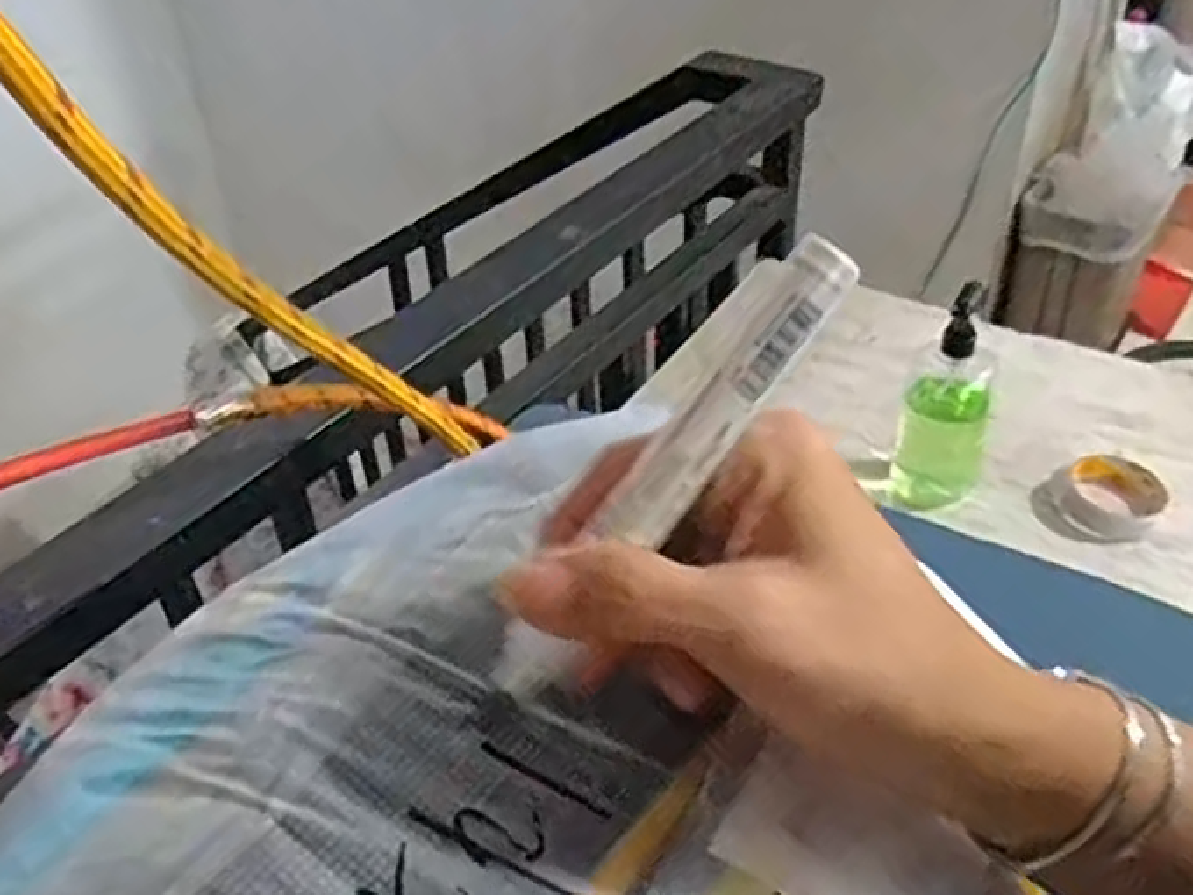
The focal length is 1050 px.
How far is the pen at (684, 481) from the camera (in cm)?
24.0
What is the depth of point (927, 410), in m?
0.866
